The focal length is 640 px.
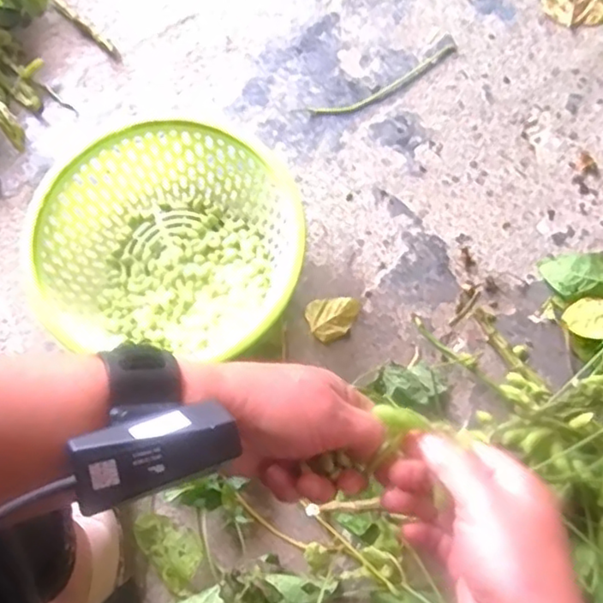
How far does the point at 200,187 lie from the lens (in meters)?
0.75

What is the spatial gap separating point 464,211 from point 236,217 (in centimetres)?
26.8

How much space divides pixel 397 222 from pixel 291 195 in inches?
5.79

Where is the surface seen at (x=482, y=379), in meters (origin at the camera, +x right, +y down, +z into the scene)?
(0.196, 0.084, 0.696)

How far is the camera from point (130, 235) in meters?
0.75

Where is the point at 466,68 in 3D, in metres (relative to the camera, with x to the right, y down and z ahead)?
(0.208, -0.293, 0.810)

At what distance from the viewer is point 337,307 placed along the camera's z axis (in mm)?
717

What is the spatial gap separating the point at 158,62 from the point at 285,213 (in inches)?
11.92

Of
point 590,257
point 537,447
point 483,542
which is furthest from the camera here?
point 590,257

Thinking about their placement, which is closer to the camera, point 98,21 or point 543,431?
point 543,431

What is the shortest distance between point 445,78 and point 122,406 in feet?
2.15

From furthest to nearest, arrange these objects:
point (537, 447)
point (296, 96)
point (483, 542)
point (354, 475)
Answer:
point (296, 96) → point (537, 447) → point (354, 475) → point (483, 542)

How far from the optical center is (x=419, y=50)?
2.682ft

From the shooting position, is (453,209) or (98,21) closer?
(453,209)

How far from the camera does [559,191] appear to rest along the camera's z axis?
0.76 metres

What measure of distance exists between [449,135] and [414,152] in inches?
1.89

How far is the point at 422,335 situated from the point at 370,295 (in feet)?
0.24

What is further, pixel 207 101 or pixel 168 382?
pixel 207 101

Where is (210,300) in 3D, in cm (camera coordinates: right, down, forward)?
(-10.0, -0.1, 70.5)

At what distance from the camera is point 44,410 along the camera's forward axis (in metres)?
0.29

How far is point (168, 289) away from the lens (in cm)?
71.7

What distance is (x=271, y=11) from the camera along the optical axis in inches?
32.89

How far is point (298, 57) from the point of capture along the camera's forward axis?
0.82 m
